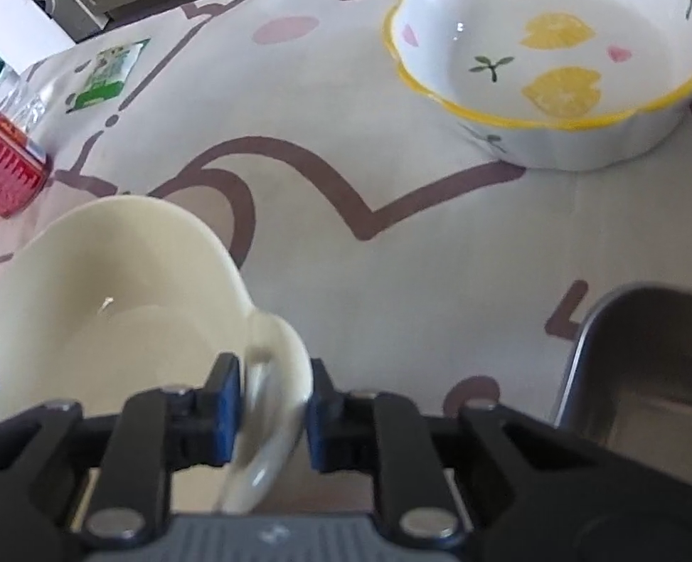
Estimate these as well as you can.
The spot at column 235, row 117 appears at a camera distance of 296mm.
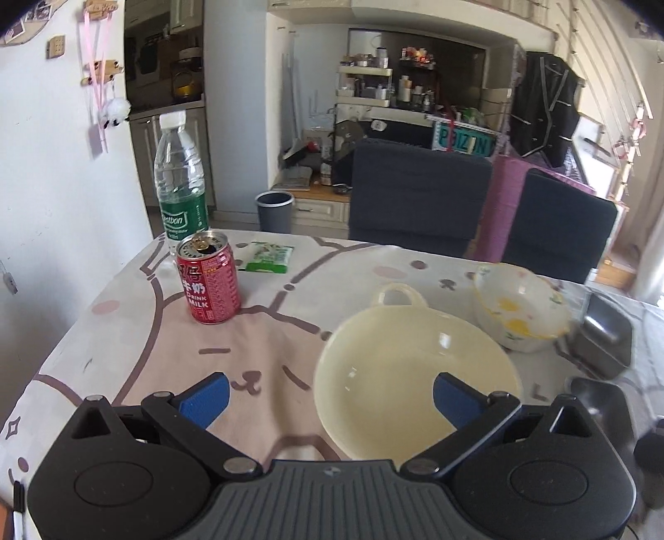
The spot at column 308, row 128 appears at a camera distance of 2132mm.
